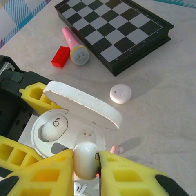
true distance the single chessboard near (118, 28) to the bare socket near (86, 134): 38.4 cm.
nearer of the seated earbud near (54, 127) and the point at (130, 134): The seated earbud near (54, 127).
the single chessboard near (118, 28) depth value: 43.4 cm.
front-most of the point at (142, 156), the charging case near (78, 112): The charging case near (78, 112).
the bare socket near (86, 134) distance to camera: 12.1 cm.
